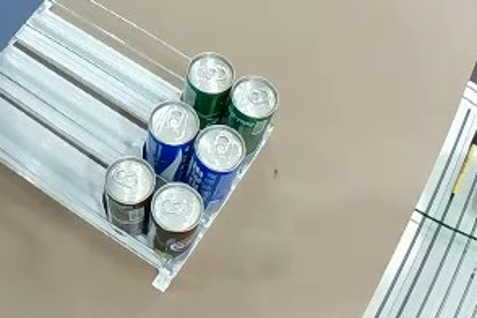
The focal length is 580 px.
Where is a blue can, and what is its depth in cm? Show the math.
Location: (219, 150)
Opposite edges: (193, 157), (236, 176)
Size in the image = √((236 − 193)² + (176 − 157)²) = 47 px
Actual size ≈ 4.7 cm
Distance = focal length × actual size ÷ size in the image = 580 × 4.7 ÷ 47 = 58.0 cm
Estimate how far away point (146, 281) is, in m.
0.67
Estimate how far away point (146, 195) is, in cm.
57.5
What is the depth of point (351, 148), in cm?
75.8
